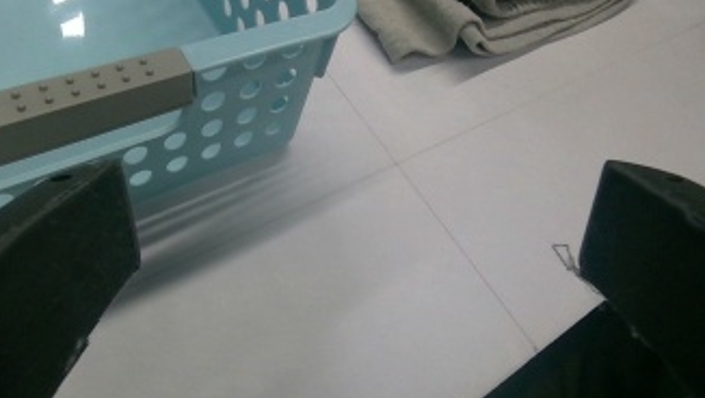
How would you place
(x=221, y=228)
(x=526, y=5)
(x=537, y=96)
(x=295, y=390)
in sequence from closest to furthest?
(x=295, y=390), (x=221, y=228), (x=537, y=96), (x=526, y=5)

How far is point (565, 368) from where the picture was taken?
0.23 metres

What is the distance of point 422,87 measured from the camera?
27.0cm

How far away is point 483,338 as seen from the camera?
20.1 cm

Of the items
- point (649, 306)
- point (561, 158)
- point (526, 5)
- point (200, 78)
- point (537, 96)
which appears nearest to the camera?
point (649, 306)

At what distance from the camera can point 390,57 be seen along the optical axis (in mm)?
275

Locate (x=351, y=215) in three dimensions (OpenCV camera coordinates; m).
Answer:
(-0.001, 0.008, 0.215)

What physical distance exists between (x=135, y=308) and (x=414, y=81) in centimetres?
18.8

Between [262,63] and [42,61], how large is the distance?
12.9 centimetres

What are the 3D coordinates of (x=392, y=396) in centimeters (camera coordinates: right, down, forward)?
(1.5, 7.6, 17.9)

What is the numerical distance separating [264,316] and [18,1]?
202 mm

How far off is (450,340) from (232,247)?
99 mm

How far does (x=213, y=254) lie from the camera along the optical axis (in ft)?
0.62

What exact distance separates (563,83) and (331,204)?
0.18 m

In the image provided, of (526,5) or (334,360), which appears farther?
(526,5)

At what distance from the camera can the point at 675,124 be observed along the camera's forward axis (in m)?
0.31

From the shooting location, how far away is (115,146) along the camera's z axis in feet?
0.50

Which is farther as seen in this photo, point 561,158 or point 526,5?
point 526,5

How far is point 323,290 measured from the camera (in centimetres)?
19.3

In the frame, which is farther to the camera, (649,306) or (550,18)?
(550,18)

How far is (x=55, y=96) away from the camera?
0.11 m

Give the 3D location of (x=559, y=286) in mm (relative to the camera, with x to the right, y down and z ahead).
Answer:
(97, 42, 225)

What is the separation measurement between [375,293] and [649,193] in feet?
0.44
